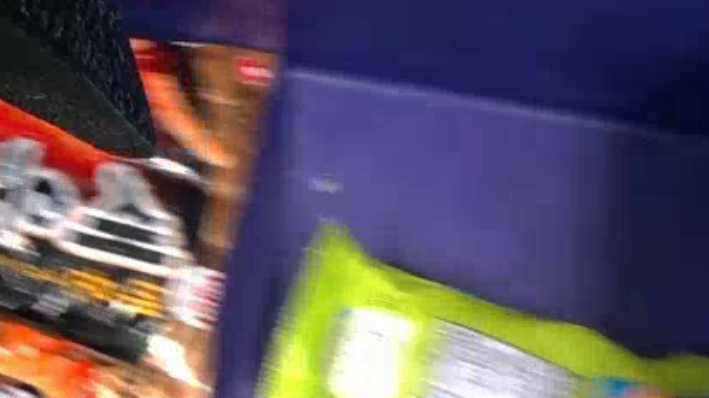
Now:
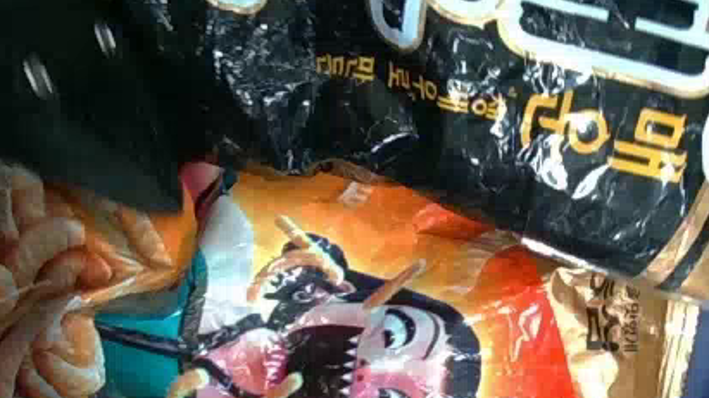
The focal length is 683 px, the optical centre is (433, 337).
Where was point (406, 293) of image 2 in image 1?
[12, 380]
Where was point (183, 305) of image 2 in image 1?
out of view
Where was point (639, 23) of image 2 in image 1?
[132, 243]
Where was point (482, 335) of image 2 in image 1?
out of view
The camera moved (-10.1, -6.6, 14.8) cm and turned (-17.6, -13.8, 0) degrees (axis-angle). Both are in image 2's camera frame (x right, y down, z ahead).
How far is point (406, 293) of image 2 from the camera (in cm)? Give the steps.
Same point in image 1: (12, 380)
Lens distortion: small
Corrected for the turn = (12, 380) rotated by (17.6, 13.8, 0) degrees = (206, 173)
Shift in x = 206 − 406 = -200 px
Pixels from centre = 206 − 433 = -227 px
Depth = (focal length × move right − pixels from centre × move ahead) ÷ shift = (683 × (-10.1) − (-227) × 14.8) ÷ (-200) = (-6898.3 − (-3359.6)) ÷ (-200) = -3538.7 ÷ (-200) = 17.7 cm
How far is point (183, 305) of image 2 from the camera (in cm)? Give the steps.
Same point in image 1: out of view, so can't triangulate
Depth by eye ≈ 17.0 cm
